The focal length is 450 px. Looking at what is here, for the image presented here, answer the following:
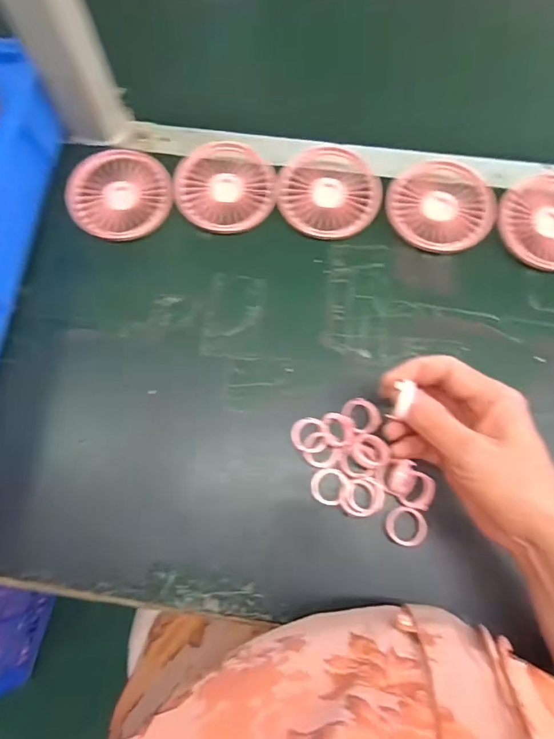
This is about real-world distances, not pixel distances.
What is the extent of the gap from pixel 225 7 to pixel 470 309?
74.5cm

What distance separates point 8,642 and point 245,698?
83.6 cm

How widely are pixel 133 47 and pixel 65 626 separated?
111.1 cm

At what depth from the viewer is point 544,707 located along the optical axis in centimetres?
21.1

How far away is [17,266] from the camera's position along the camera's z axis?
0.391m

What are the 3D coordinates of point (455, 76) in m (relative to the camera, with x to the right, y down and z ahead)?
(0.337, -0.554, 0.857)

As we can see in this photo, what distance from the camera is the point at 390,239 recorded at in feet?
1.356

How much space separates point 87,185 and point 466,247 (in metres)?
0.349

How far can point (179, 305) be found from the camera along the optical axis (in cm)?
40.2

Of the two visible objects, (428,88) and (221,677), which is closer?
(221,677)

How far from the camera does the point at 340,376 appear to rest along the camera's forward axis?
41.2 cm

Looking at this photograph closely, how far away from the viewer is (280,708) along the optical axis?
0.692 feet

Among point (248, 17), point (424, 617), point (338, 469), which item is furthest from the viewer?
point (248, 17)

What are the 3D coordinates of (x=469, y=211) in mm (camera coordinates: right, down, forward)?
(171, -140, 404)

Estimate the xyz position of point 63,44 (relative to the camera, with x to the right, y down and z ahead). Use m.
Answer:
(-0.168, -0.256, 0.357)

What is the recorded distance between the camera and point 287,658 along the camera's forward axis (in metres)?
0.240

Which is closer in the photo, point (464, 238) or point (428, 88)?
point (464, 238)

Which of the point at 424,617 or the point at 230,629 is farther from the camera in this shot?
the point at 230,629

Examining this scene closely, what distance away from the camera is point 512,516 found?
26.0 cm

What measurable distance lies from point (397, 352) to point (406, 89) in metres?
0.744

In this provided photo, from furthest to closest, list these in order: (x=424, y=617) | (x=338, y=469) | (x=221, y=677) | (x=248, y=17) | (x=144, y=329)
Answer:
(x=248, y=17), (x=144, y=329), (x=338, y=469), (x=424, y=617), (x=221, y=677)

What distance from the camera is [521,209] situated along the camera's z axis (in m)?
0.402

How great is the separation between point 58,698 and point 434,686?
0.991m
